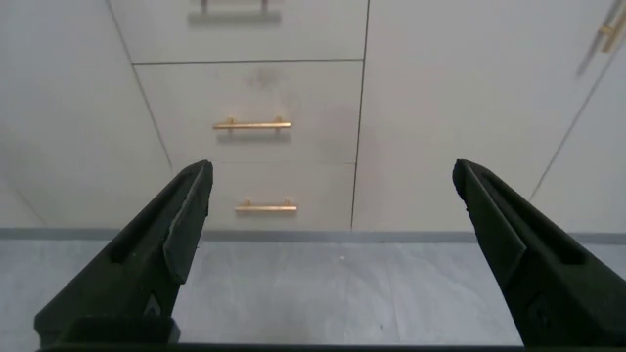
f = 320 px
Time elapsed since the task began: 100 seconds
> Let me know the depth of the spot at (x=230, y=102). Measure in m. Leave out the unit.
0.622
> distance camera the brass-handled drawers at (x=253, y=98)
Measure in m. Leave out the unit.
0.617
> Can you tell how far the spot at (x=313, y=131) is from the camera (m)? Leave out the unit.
0.667
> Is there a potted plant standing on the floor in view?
No, there isn't.
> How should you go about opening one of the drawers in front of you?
Grip the middle of its handle and pull it straight out slowly and smoothly.
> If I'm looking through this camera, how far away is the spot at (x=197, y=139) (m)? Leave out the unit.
0.682
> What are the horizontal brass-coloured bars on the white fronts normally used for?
They are handles for pulling the drawers open.
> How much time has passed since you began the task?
100 seconds
